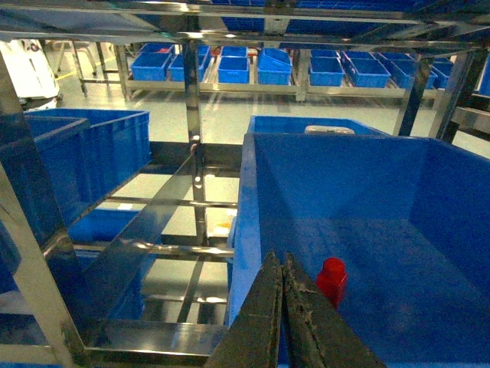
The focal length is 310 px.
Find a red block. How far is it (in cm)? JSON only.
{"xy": [331, 280], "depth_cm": 37.0}
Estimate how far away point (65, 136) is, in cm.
50.7
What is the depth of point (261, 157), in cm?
56.1
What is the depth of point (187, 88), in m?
0.91
